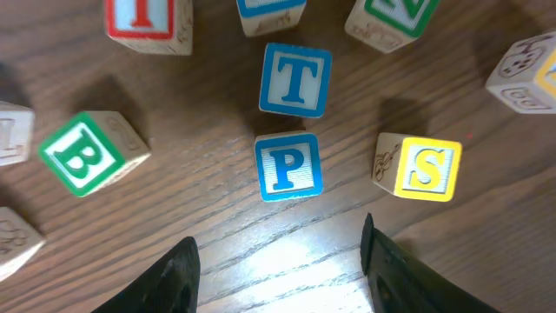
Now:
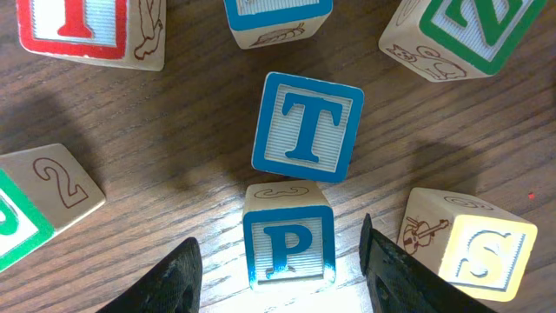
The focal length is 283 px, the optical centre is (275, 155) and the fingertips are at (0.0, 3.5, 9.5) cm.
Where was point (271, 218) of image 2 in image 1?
[274, 144]
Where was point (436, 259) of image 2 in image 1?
[394, 173]
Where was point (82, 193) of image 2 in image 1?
[136, 144]
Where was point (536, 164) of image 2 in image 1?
[469, 112]
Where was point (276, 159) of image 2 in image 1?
[276, 102]
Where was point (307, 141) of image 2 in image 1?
[295, 89]
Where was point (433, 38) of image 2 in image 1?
[375, 16]
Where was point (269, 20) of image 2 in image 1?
[266, 10]
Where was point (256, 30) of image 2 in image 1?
[257, 18]
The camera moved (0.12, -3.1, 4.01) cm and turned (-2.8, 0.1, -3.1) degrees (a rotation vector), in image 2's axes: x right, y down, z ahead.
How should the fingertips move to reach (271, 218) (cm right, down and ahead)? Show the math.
Match in image 1: (274, 144)
Lens distortion: small
Corrected for the turn = (274, 144) rotated by (2.8, -0.1, 3.1) degrees = (274, 130)
Shift in y = 130 - 218 = -88 px
Pixels from centre = 130 - 155 = -25 px
Depth = (focal length · move down - pixels from centre · move ahead) / shift = (283 · (-3.1) - (-25) · 4.01) / (-88) = (-877.3 - (-100.25)) / (-88) = -777.05 / (-88) = 8.8 cm
Right of the camera = (x - centre x) · depth / focal length = (271 - 275) · 8.8 / 283 = -0.1 cm
Down from the camera = (y - centre y) · depth / focal length = (218 - 155) · 8.8 / 283 = 2.0 cm
Offset = (right, down, depth) - fingertips = (-0.1, 2.0, 8.8) - (0.0, 3.5, 9.5) = (-0.1, -1.5, -0.7) cm
Would the fingertips close on that exact spot? maybe
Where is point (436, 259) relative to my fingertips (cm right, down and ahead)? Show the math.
Match in image 1: (394, 173)
Lens distortion: small
Corrected for the turn = (394, 173) rotated by (2.8, -0.1, 3.1) degrees = (392, 166)
Shift in y = 166 - 259 = -93 px
Pixels from centre = 166 - 155 = 11 px
Depth = (focal length · move down - pixels from centre · move ahead) / shift = (283 · (-3.1) - 11 · 4.01) / (-93) = (-877.3 - 44.11) / (-93) = -921.41 / (-93) = 9.9 cm
Right of the camera = (x - centre x) · depth / focal length = (436 - 275) · 9.9 / 283 = 5.6 cm
Down from the camera = (y - centre y) · depth / focal length = (259 - 155) · 9.9 / 283 = 3.6 cm
Offset = (right, down, depth) - fingertips = (5.6, 3.6, 9.9) - (0.0, 3.5, 9.5) = (5.6, 0.1, 0.4) cm
Would the fingertips close on that exact spot? no
